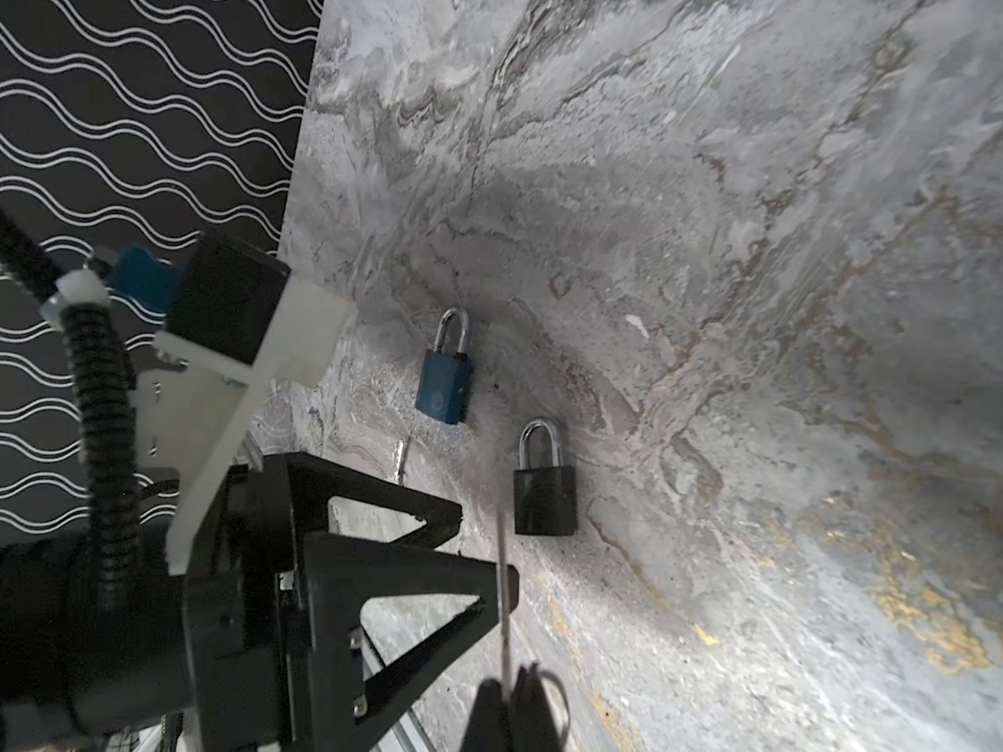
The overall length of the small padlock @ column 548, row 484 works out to 5.2cm.
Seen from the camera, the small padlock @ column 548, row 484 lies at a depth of 22.7cm.
